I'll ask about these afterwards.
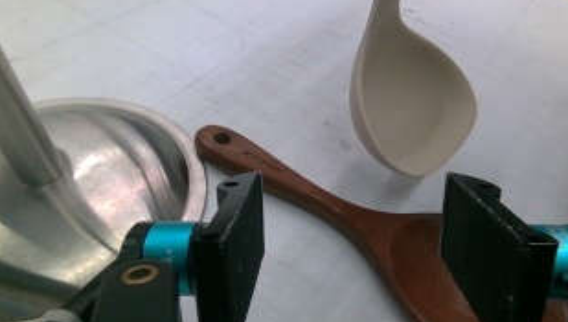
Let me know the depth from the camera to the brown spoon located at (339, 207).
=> 20.3 cm
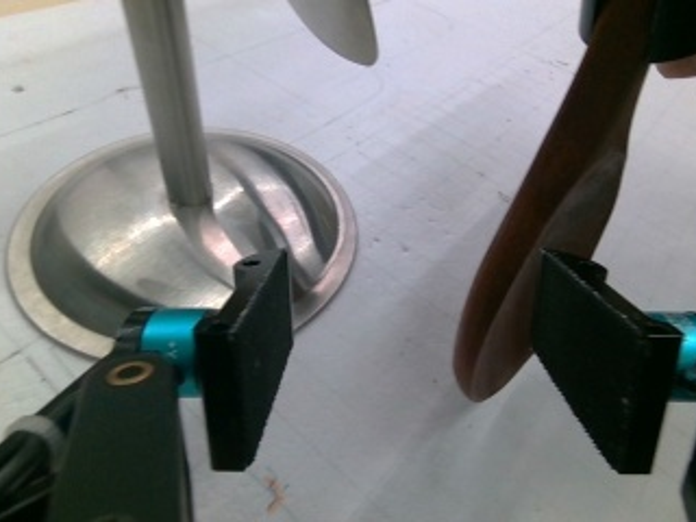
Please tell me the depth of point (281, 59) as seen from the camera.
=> 33.2 cm
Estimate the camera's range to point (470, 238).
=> 23.6 cm
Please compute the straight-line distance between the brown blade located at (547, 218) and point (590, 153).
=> 2.9 cm
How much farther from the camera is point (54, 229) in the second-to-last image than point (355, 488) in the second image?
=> 4.2 cm
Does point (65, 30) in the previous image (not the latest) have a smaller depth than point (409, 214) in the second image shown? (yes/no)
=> no
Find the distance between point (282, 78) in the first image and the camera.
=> 29.3 cm
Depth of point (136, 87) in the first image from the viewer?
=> 27.4 cm
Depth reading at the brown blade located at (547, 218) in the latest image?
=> 9.4 cm
